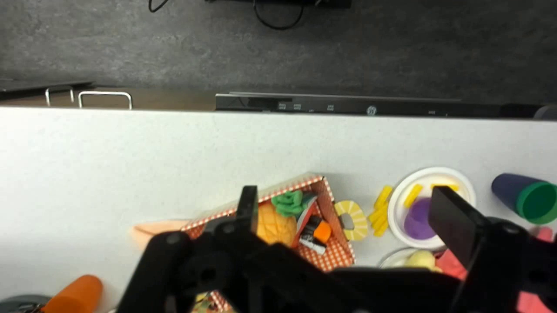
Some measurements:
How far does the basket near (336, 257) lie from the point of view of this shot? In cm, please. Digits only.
57.0
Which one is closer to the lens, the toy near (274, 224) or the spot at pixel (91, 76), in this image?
toy near (274, 224)
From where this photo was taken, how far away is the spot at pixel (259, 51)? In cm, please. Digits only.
146.5
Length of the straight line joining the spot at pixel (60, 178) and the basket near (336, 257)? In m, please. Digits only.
0.535
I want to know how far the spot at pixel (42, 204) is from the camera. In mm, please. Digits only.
616
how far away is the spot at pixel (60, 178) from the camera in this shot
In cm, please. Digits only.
60.4
